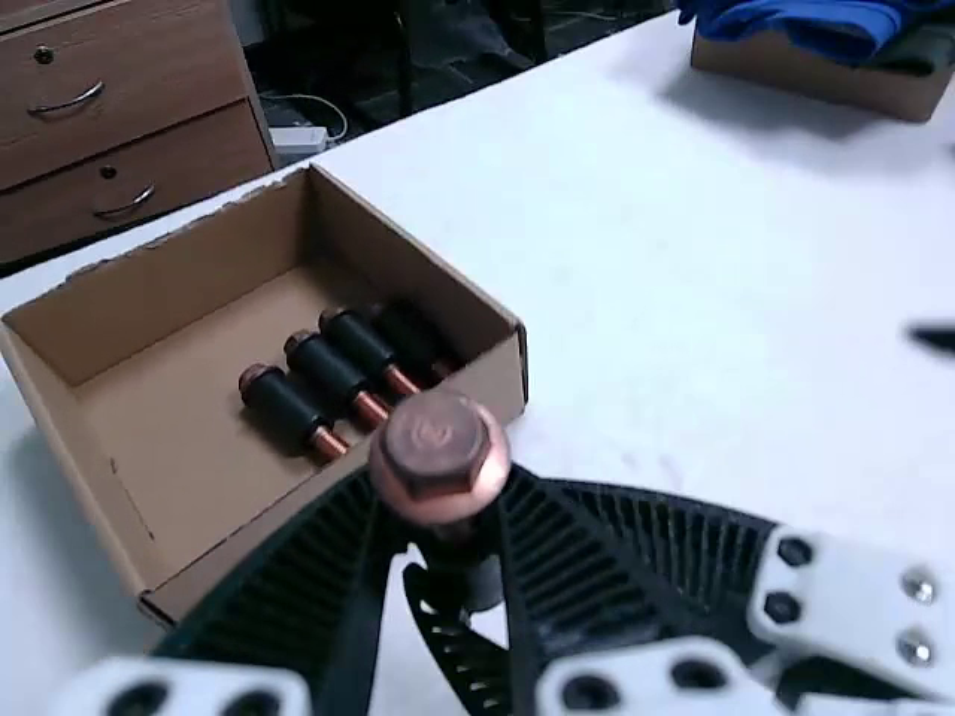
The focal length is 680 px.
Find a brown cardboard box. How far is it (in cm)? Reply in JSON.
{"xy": [764, 58], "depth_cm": 40.2}
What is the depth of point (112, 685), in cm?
7.3
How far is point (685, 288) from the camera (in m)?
0.31
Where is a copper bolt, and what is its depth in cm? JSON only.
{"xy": [439, 461], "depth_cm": 10.8}
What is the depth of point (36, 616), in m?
0.24
